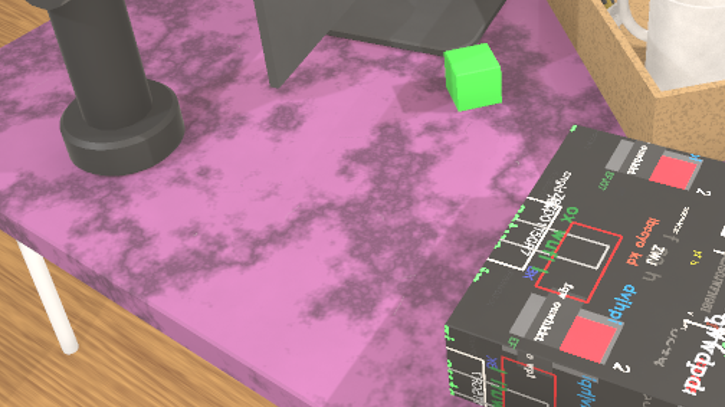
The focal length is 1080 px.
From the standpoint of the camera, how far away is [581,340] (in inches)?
24.99

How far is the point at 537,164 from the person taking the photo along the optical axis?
2.819 ft

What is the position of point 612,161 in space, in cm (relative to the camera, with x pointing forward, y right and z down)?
(75.0, 17.5, -2.9)

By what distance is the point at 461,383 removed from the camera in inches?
27.01

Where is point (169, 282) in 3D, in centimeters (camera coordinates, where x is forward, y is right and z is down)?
(80.5, -14.0, 5.7)

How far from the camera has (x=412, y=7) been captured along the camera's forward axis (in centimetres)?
103.5

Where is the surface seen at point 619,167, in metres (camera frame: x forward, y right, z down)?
(0.745, 0.179, -0.025)

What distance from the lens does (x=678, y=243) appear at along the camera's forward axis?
684 millimetres

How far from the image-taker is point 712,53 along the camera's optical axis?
85.5cm

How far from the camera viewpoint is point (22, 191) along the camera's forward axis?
0.901m

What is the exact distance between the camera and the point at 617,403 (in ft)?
2.032

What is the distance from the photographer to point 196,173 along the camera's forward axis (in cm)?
89.6
